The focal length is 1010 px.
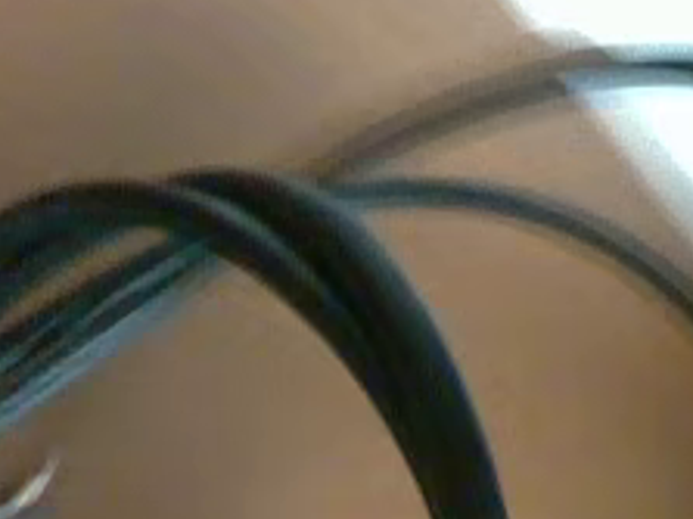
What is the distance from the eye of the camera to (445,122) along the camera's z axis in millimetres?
504

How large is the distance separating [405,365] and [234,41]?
317mm

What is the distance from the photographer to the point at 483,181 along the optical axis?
52.7 cm

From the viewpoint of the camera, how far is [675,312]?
2.405 ft

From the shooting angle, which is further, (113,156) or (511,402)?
(511,402)

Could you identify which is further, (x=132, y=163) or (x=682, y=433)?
(x=682, y=433)

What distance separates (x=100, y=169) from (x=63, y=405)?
76 mm

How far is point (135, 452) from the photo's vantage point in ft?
1.12

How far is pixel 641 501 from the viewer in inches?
26.02

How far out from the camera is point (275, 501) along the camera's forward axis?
388mm

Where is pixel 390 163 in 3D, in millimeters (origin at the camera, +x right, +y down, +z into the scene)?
(21, -43, 464)

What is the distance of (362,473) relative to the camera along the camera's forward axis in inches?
16.88

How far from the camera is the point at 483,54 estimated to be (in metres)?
0.54

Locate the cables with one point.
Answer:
(449, 411)

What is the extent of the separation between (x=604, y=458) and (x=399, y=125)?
272 mm

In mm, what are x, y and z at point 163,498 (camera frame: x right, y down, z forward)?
(-60, 80, 347)

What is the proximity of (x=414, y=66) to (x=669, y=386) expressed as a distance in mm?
354

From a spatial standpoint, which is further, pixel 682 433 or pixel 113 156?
pixel 682 433
